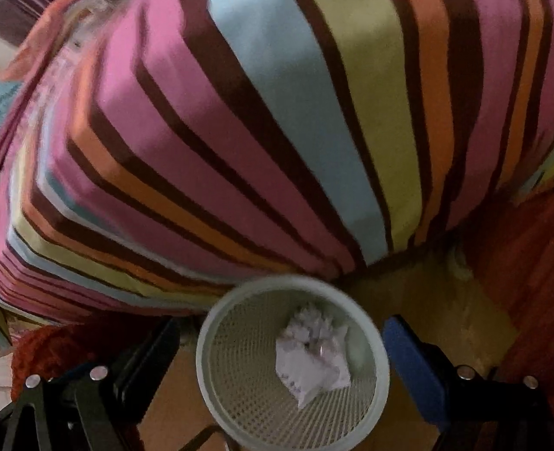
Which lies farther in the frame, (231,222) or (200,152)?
(231,222)

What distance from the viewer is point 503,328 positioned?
340 mm

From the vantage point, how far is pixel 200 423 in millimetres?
513

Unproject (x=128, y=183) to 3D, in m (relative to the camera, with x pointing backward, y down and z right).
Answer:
(-0.132, -0.025, -0.083)

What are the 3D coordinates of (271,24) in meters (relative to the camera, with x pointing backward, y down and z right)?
(-0.081, -0.078, -0.003)

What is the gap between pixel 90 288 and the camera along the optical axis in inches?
9.29

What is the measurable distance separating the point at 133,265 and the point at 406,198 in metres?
0.235

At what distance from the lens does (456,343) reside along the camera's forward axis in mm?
375

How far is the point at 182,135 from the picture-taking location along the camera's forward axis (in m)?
0.113

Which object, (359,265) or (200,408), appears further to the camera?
(200,408)

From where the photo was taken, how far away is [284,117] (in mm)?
115

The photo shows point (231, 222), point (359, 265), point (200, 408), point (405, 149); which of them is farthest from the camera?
point (200, 408)

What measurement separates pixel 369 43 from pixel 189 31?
74mm

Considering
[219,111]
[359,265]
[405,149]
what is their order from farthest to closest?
[359,265] > [405,149] > [219,111]

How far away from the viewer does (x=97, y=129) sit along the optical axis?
4.19 inches

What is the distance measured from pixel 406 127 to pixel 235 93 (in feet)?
0.299

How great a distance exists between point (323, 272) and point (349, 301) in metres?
0.055

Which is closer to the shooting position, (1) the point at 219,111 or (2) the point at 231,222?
(1) the point at 219,111

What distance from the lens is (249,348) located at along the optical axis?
1.304ft

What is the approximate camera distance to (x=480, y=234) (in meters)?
0.255

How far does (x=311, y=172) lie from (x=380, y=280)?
382 mm

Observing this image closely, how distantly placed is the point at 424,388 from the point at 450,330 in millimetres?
441

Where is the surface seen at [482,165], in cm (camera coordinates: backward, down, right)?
(-15.8, -5.1, 15.9)
